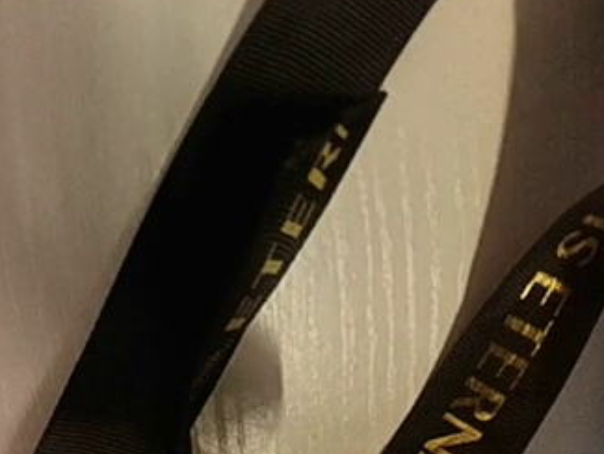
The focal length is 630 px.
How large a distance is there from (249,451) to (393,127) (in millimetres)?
66

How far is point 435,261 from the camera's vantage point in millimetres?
120

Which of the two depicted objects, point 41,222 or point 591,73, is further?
point 591,73

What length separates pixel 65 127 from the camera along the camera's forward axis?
0.299 feet

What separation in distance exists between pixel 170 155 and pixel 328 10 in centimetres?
3.4

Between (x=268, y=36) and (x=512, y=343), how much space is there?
0.221 ft

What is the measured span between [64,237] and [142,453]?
0.042 metres

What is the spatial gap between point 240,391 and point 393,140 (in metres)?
0.052

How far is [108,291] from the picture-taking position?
3.91 inches

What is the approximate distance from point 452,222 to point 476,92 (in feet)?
0.082

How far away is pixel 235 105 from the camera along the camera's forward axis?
97mm

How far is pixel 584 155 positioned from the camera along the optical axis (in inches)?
4.97

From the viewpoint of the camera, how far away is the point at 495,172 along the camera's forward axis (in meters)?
0.119

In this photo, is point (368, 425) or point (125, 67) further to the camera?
point (368, 425)

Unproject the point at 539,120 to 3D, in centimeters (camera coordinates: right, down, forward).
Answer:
(4.8, -2.1, 12.0)

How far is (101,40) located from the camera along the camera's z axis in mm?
89

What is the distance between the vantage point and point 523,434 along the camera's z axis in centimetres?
10.8

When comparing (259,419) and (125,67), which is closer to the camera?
(125,67)

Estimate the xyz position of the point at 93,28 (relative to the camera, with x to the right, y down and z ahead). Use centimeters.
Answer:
(-3.1, -3.0, 8.9)

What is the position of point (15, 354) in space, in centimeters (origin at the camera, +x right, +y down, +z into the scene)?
(-4.7, 2.2, 9.7)

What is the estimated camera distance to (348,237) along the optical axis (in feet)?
0.367
